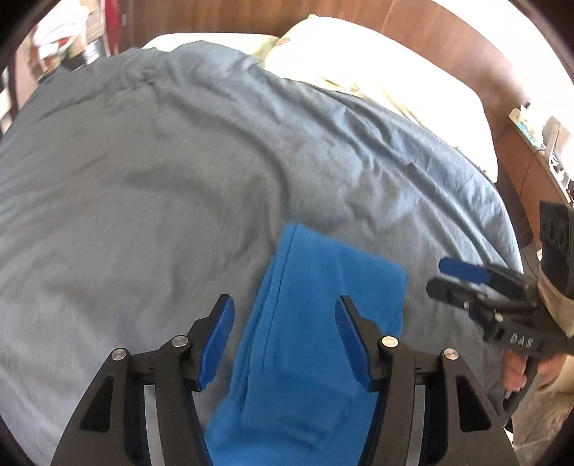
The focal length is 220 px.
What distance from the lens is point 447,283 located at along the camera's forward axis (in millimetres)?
133

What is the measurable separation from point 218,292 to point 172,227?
0.278ft

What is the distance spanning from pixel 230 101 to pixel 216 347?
0.377 m

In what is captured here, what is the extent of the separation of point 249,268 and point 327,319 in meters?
0.083

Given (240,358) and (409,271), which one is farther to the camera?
(409,271)

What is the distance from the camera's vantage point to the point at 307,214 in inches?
9.61

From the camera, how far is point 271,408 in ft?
0.446

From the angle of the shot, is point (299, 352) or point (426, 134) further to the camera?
point (426, 134)

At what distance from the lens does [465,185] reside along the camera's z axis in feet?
0.988

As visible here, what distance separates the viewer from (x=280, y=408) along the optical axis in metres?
0.137

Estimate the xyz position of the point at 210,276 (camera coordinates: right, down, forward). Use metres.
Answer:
(-0.067, 0.030, 0.193)

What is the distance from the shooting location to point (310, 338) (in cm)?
16.4

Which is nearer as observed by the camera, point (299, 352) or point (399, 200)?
point (299, 352)

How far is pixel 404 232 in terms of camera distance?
0.830ft

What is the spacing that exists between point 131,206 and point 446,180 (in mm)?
491

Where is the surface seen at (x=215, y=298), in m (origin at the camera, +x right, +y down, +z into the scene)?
(-0.060, 0.048, 0.184)

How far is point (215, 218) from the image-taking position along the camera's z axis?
219mm

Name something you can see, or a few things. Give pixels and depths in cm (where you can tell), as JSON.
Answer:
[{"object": "grey bed cover", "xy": [143, 179], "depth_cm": 22.6}, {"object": "blue pants", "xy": [315, 322], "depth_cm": 17.0}, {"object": "cream pillow", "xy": [376, 79], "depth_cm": 34.3}, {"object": "wooden headboard", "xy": [466, 43]}]
